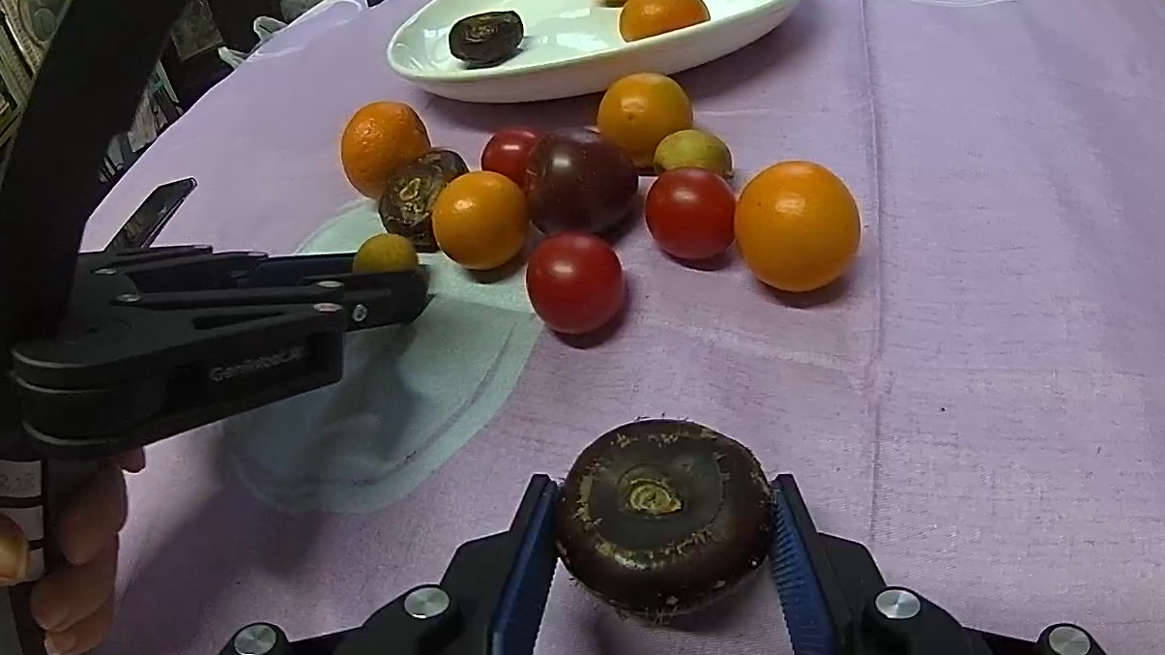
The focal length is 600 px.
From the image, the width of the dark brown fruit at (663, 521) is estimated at 40 mm.
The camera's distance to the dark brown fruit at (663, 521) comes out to 103 mm.
